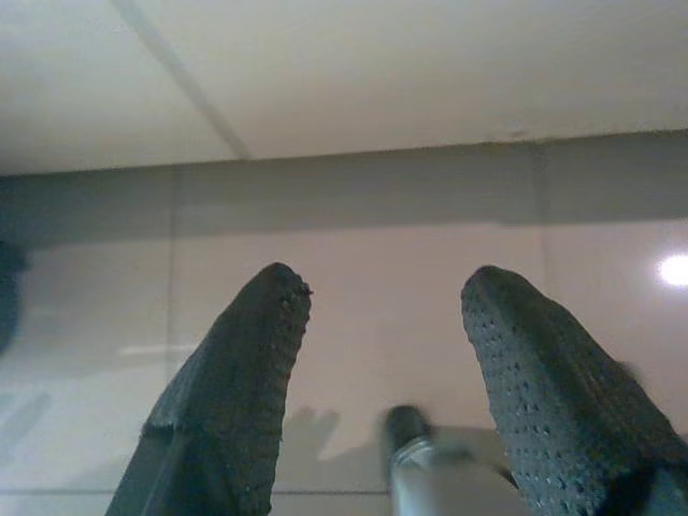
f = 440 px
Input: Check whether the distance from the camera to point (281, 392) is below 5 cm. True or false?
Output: false
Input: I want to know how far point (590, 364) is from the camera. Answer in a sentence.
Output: The distance from the camera to point (590, 364) is 7 cm.
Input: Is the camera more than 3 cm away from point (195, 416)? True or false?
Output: true
